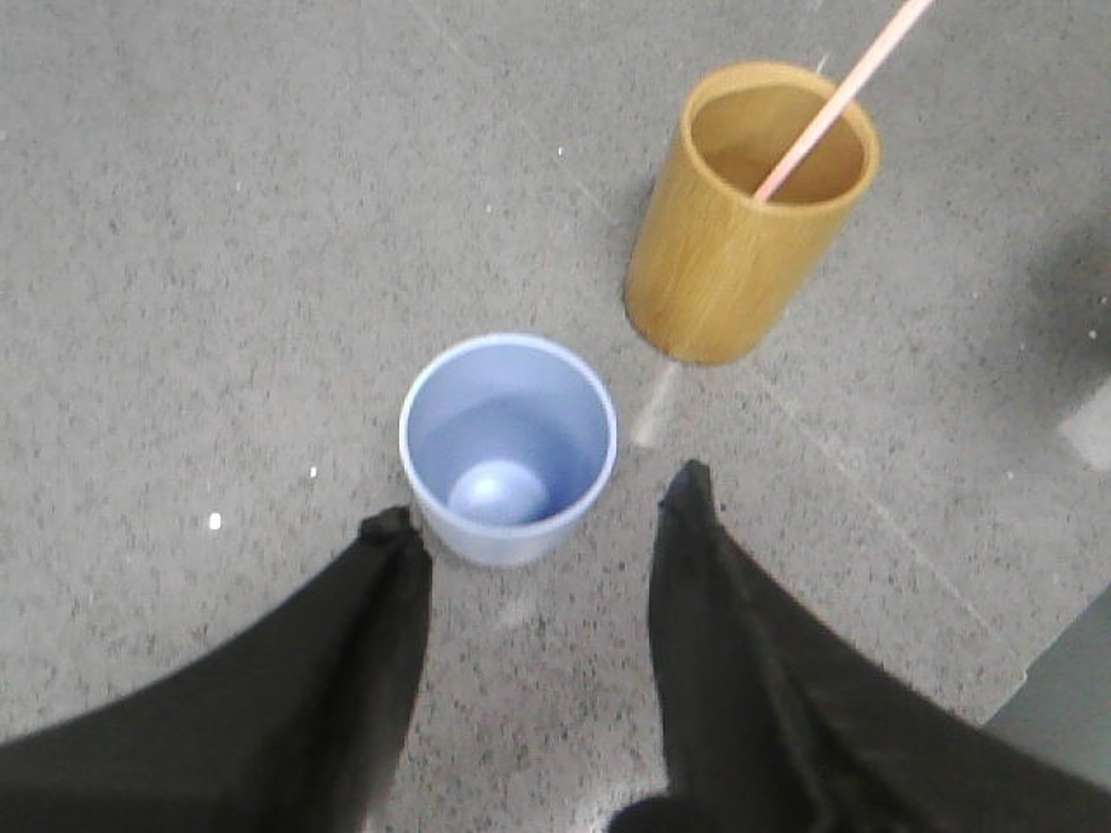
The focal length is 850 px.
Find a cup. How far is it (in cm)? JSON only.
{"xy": [723, 259], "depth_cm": 35.8}
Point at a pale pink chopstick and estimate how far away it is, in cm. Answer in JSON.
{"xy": [900, 30], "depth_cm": 32.6}
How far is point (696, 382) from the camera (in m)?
0.438
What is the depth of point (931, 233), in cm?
49.4
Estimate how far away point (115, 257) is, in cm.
43.9
